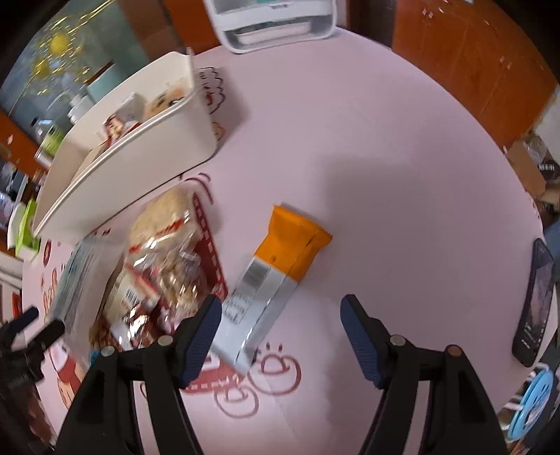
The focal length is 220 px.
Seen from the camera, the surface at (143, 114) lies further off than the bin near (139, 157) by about 6.9 centimetres.
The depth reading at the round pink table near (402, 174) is 18.3 centimetres.
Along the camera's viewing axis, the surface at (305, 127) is 21.7 centimetres out.
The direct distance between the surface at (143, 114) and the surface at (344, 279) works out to 35.2 centimetres.
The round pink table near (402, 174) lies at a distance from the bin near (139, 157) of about 26.2 centimetres.
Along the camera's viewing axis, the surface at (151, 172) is 19.2 centimetres out.
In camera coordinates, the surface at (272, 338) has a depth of 15.5 centimetres.
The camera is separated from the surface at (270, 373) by 14.5 centimetres.
